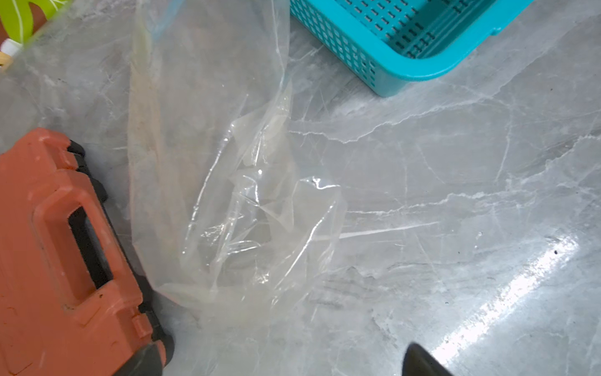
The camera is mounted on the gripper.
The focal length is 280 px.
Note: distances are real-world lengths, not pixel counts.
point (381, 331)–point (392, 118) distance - 7.6 inches
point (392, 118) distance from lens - 11.8 inches
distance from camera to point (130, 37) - 13.9 inches
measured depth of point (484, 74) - 11.8 inches
